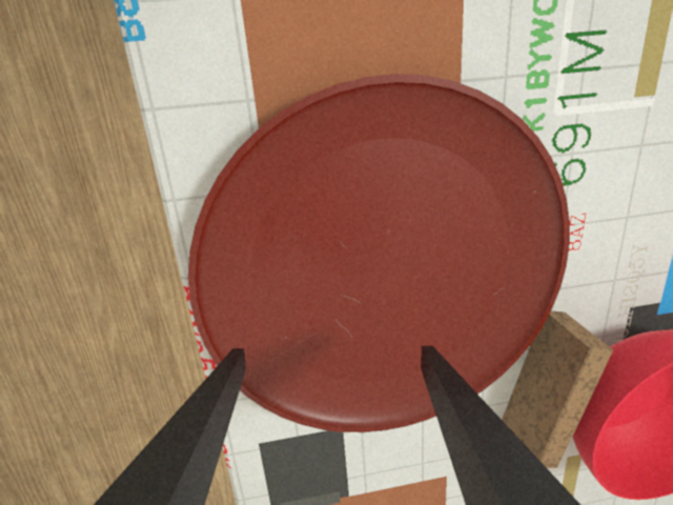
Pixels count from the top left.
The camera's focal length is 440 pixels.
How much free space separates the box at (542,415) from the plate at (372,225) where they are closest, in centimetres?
approximately 0.7 centimeters
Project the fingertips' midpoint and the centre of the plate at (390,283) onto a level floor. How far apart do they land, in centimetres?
approximately 3.2 centimeters
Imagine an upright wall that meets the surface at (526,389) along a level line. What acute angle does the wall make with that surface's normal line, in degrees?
approximately 90°
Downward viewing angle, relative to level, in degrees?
approximately 65°
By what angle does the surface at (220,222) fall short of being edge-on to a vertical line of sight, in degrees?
approximately 66°
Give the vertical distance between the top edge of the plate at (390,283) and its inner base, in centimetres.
approximately 0.9 centimeters
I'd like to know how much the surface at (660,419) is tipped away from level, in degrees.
approximately 47°
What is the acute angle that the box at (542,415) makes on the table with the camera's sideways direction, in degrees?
approximately 80°
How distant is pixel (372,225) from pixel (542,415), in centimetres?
approximately 13.0 centimeters
